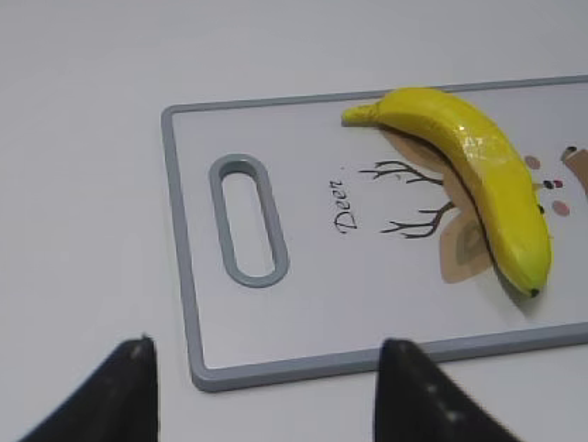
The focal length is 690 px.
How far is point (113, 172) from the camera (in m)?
0.472
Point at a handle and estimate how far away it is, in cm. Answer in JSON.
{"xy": [231, 164], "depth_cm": 47.6}
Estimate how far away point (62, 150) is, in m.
0.485
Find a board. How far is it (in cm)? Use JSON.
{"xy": [377, 256], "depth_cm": 42.7}
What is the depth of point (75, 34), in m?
0.573
